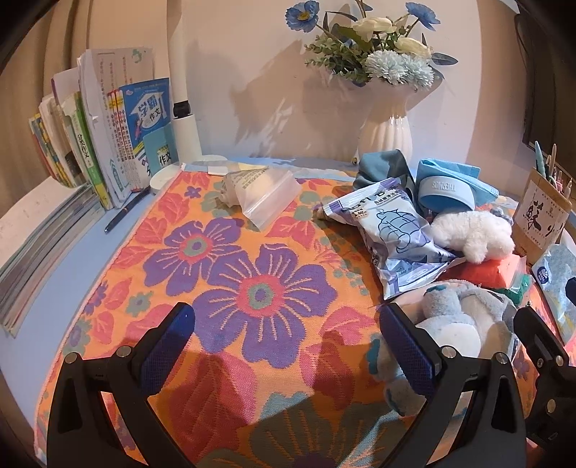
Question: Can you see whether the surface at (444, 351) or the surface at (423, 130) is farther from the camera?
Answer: the surface at (423, 130)

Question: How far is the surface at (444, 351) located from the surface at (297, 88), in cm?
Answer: 43.5 cm

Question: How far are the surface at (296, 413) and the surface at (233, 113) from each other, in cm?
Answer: 47.2 cm

